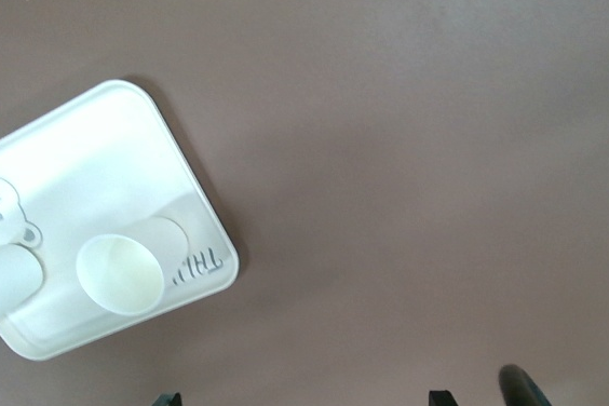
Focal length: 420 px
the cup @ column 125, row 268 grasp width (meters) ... 0.10
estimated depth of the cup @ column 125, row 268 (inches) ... 16
